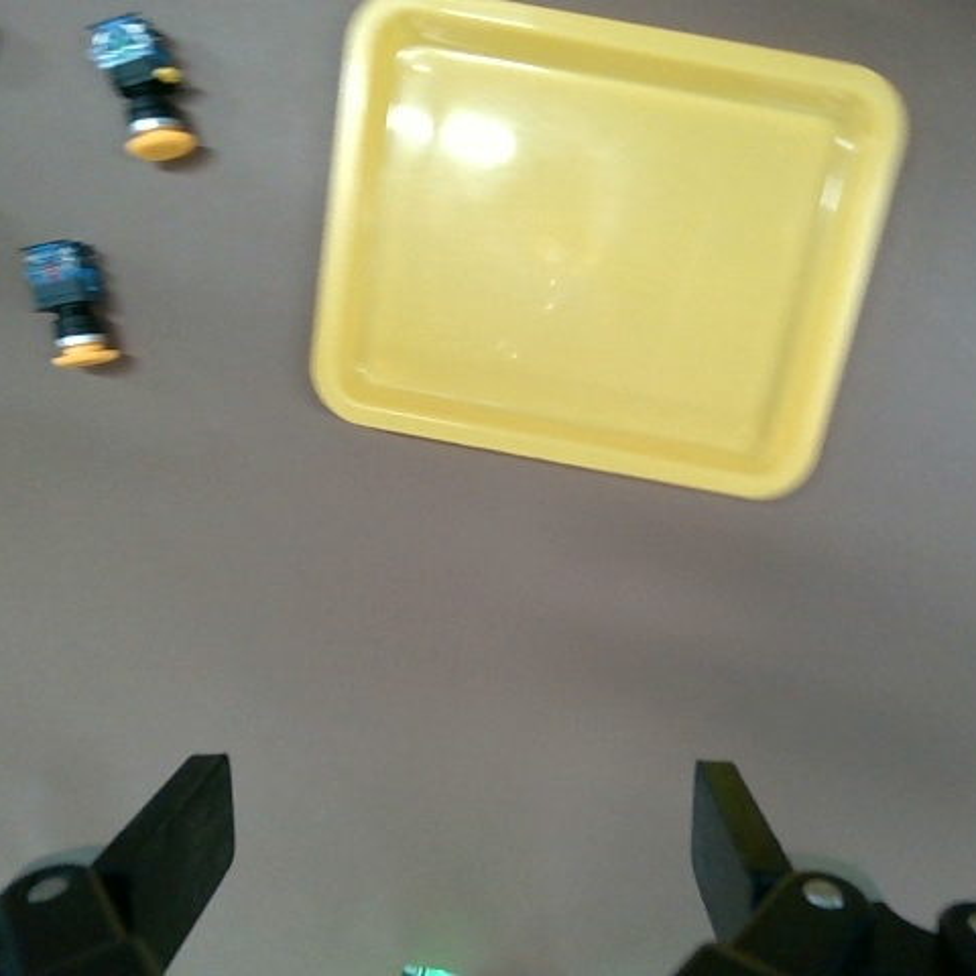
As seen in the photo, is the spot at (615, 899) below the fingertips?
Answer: yes
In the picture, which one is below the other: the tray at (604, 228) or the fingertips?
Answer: the fingertips
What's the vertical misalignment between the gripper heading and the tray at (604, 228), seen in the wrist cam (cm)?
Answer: 18.8 up
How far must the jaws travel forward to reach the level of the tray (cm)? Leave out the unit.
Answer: 36.7
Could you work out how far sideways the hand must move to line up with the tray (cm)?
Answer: 6.8 right
